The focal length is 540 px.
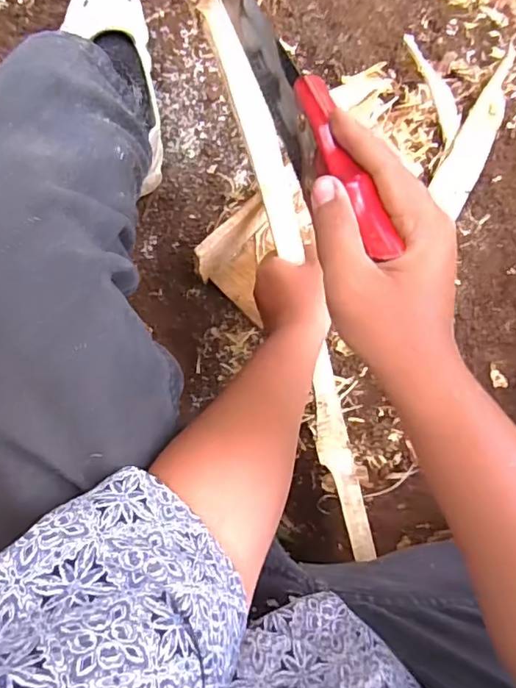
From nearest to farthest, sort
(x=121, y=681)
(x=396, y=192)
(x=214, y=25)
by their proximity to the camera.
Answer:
(x=121, y=681) < (x=396, y=192) < (x=214, y=25)

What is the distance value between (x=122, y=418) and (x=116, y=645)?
122 mm

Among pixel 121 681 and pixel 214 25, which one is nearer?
pixel 121 681

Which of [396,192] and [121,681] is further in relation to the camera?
[396,192]

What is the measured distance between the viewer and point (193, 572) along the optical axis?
9.50 inches

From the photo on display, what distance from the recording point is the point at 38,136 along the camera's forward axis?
308 mm

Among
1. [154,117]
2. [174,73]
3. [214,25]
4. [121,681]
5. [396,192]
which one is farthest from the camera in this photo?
[174,73]

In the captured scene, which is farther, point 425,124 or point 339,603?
point 425,124

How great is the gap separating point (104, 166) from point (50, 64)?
4.69 inches

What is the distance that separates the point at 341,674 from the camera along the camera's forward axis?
286 mm

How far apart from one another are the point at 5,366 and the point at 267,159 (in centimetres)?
35.8

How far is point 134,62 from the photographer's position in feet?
1.930

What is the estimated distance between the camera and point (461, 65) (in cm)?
77.7

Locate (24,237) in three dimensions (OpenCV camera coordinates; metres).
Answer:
(-0.108, -0.049, 0.239)

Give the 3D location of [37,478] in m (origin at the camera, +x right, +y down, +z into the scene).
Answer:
(-0.105, 0.064, 0.251)

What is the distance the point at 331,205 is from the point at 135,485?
180mm

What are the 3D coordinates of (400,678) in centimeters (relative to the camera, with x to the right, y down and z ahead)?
(8.4, 20.0, 33.5)

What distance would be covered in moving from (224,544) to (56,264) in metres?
0.172

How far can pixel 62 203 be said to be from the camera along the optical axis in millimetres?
273

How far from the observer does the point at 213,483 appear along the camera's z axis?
0.983 feet

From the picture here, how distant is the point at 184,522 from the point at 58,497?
0.063m

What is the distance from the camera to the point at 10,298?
231 millimetres

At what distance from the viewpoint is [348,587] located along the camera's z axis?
0.427 metres
